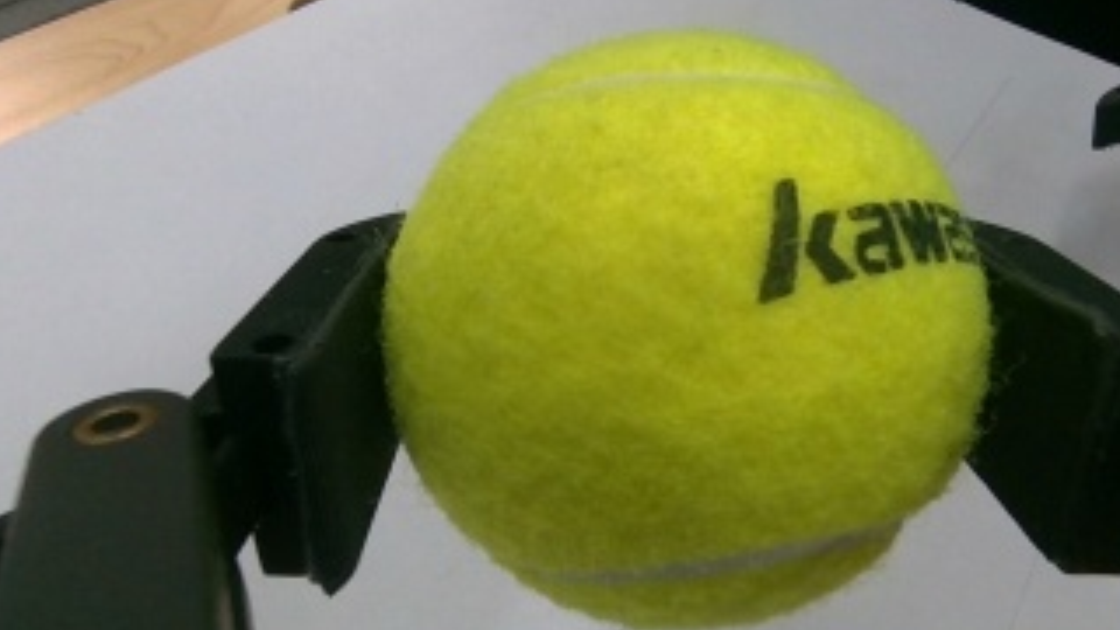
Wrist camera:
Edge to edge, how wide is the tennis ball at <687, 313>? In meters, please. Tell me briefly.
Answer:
The width across the tennis ball at <687, 313> works out to 0.061 m.
